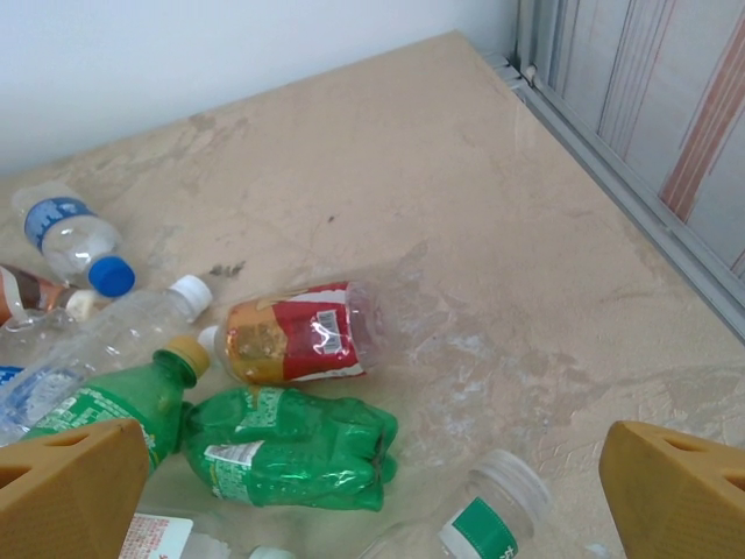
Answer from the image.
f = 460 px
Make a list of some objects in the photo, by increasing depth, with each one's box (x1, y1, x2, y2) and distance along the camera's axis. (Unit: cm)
clear plastic bottle: [360, 451, 551, 559]; 21.5 cm
green plastic bottle: [182, 387, 398, 510]; 24.8 cm
green plastic bottle: [24, 337, 210, 474]; 24.9 cm
bottle with red label: [199, 281, 385, 384]; 26.5 cm
clear plastic bottle: [0, 276, 212, 444]; 29.5 cm
clear plastic bottle: [0, 309, 77, 387]; 33.9 cm
bottle with brown label: [0, 264, 98, 325]; 36.1 cm
clear plastic bottle: [12, 181, 135, 297]; 38.0 cm

